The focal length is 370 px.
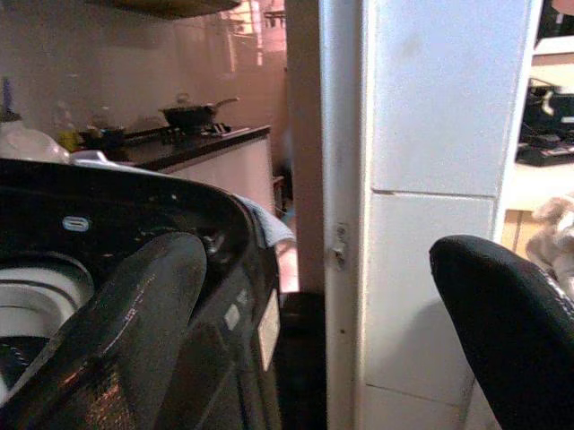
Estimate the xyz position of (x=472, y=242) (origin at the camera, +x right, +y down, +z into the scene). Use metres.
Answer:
(0.044, 0.006, 0.088)

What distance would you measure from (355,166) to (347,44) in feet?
0.374

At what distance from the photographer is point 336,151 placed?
1.208 feet

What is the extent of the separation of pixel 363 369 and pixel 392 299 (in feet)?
0.374

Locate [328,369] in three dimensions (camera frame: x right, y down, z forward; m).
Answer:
(0.052, 0.217, 0.512)

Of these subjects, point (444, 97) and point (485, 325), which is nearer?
point (485, 325)

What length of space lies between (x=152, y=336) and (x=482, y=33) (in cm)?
35.3

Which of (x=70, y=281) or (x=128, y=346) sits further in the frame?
(x=70, y=281)

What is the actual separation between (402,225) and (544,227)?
14.6cm

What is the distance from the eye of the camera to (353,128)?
1.169 ft

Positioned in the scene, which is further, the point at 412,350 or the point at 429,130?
the point at 412,350

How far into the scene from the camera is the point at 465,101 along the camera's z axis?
331 millimetres

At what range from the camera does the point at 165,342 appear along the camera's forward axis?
0.074 m

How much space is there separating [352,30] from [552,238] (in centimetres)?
27.8

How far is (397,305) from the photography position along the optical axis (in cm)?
43.2

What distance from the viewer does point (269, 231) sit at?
1.209 feet

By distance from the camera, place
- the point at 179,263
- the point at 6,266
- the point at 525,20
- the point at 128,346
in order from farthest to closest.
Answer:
the point at 6,266
the point at 525,20
the point at 179,263
the point at 128,346

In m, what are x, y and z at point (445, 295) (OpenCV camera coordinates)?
(0.040, 0.021, 0.096)

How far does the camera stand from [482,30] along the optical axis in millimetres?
307

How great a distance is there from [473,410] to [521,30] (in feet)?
1.312

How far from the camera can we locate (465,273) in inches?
3.40

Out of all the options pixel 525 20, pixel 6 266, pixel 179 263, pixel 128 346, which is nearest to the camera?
pixel 128 346

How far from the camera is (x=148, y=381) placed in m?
0.067
